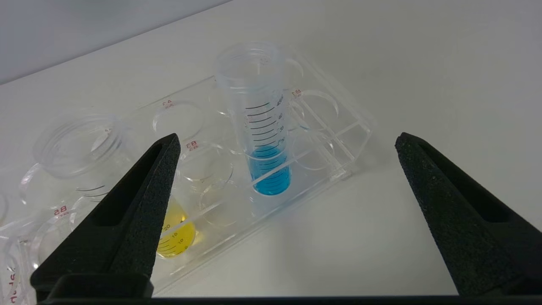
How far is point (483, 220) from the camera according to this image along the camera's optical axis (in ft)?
0.24

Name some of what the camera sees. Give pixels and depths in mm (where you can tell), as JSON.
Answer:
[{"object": "clear rack", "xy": [309, 153]}, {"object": "yellow-liquid tube", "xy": [176, 235], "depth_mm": 164}]

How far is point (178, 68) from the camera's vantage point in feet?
0.95

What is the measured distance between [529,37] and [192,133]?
40.8 cm

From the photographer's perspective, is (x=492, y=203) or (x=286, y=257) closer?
(x=492, y=203)

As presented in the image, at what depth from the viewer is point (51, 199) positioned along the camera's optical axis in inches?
8.61

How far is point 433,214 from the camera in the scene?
92 millimetres

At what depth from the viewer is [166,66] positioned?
11.50 inches

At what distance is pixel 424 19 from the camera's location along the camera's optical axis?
1.116 feet

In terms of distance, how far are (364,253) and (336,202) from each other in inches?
1.69

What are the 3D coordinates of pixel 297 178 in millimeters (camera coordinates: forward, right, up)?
(230, 25, -24)

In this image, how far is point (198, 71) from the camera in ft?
0.95

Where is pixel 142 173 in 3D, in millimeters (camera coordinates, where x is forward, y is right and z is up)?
(92, -43, -8)

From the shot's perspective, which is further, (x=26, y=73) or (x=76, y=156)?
(x=26, y=73)

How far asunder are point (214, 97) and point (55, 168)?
15.1cm

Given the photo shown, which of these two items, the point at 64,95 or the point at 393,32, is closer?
the point at 64,95

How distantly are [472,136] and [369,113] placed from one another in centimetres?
9.8

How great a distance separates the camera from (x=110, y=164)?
236mm
